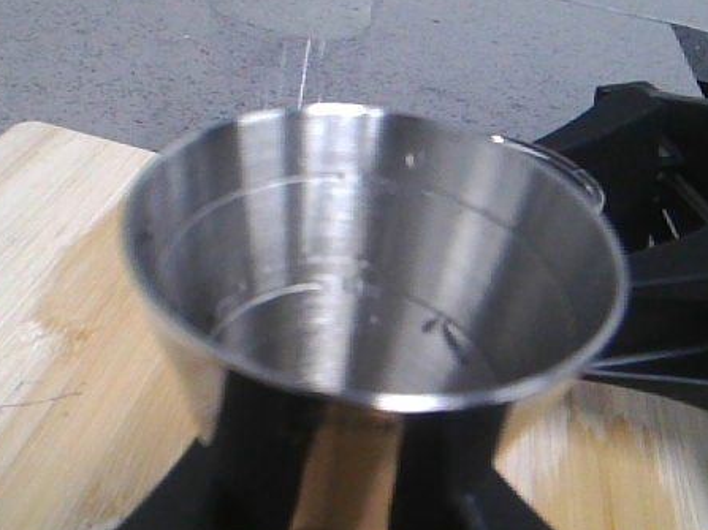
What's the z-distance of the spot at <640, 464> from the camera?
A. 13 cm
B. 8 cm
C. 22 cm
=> C
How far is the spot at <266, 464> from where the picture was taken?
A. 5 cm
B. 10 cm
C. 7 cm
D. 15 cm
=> C
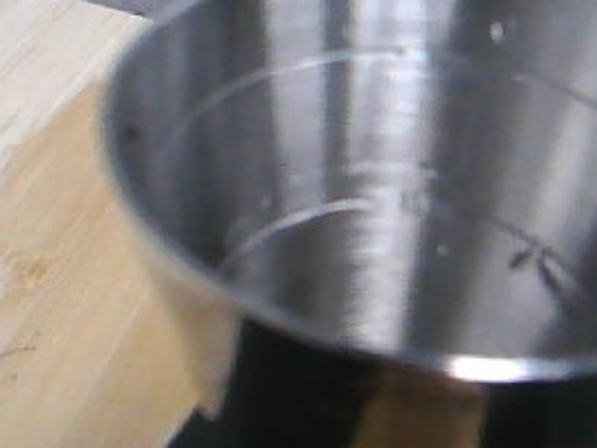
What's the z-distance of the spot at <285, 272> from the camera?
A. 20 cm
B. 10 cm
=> B
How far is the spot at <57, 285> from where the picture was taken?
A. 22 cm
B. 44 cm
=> A
